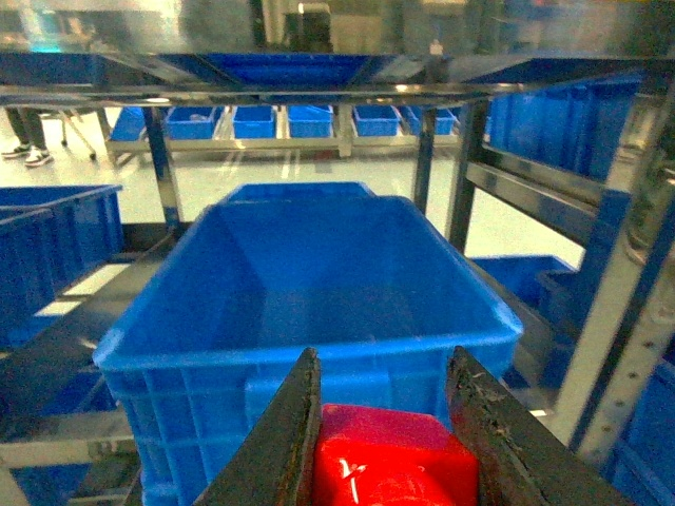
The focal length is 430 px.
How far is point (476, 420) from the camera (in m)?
0.079
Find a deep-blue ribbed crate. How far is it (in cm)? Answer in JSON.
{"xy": [317, 306], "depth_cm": 70.5}
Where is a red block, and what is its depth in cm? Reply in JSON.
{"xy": [396, 462], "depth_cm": 7.4}
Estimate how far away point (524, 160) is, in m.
0.878
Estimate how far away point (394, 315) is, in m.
0.674
